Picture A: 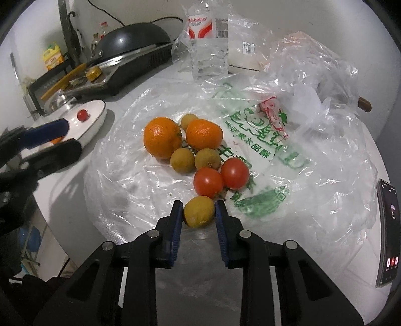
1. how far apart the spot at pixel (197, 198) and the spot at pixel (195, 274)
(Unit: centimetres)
6.2 cm.
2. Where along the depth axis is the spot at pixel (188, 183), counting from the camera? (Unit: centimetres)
15.1 cm.
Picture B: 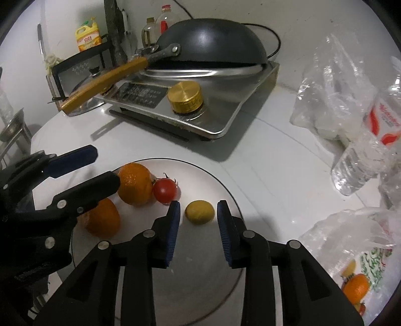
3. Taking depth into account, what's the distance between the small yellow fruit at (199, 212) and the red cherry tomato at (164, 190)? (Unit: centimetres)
4.1 cm.
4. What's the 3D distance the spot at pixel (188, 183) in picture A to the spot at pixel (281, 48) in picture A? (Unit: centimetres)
22.3 cm.
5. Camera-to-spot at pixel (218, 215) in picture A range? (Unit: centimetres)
10.0 cm.
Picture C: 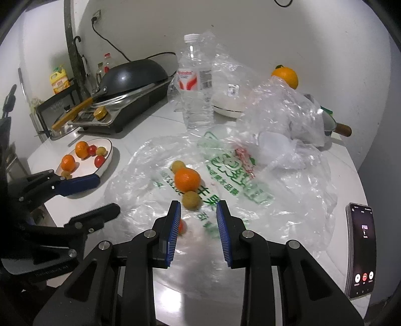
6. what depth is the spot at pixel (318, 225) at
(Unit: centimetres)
14.2 cm.
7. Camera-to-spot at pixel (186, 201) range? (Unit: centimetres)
20.0 cm.
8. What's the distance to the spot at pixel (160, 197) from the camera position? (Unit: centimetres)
23.2 cm.
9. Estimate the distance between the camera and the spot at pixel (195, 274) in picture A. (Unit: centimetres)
9.7 cm.
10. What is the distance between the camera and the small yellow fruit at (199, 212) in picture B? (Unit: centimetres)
13.7 cm.
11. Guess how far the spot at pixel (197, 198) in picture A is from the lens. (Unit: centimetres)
11.7 cm.
